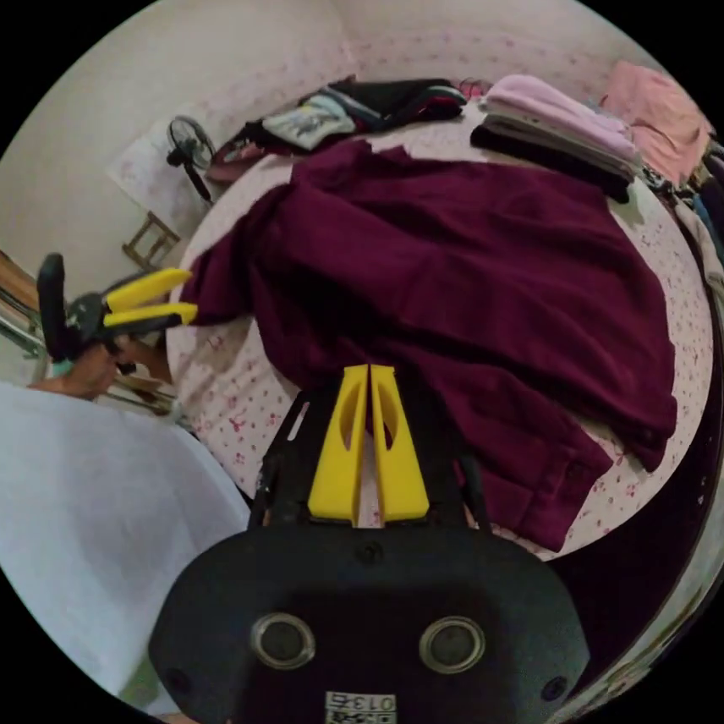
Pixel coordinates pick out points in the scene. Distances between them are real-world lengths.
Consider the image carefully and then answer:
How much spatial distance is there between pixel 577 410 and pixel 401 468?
0.693 feet

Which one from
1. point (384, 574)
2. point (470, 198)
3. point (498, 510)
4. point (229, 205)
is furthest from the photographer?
point (229, 205)

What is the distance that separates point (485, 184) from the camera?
29.1 centimetres

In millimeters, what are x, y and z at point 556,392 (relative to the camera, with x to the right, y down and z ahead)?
(181, 26, 176)

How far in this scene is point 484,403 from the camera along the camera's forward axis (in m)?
0.193

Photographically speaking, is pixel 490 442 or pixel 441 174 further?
pixel 441 174

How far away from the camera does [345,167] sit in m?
0.363

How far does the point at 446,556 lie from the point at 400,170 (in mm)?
496

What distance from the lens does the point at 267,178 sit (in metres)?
0.541

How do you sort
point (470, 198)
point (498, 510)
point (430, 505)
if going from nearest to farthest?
point (430, 505) < point (498, 510) < point (470, 198)

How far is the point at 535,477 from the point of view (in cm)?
15.6

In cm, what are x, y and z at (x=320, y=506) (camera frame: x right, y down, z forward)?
(-1.2, 4.0, 5.9)

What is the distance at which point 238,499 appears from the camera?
0.220 m

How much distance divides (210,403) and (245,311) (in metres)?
0.139

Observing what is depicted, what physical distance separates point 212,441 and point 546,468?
1.236 ft

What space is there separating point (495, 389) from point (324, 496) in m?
0.181

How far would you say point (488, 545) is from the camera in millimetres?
42

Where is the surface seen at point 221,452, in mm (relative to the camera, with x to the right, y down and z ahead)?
(-181, 114, 260)

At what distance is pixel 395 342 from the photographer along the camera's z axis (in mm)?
228

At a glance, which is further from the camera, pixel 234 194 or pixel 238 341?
pixel 234 194

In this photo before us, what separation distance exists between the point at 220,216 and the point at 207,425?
1.971 ft

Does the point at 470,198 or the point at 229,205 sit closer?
the point at 470,198

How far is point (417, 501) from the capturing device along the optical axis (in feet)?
0.196
